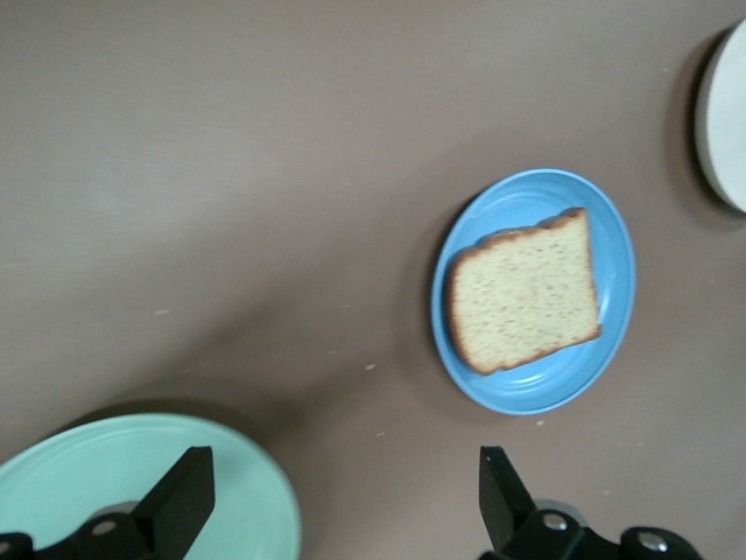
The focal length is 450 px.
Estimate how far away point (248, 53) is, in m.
0.286
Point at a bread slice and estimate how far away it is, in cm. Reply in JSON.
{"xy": [521, 302], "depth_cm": 36.1}
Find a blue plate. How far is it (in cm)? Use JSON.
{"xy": [529, 197], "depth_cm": 36.9}
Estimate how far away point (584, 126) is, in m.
0.389
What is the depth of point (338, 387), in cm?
33.8
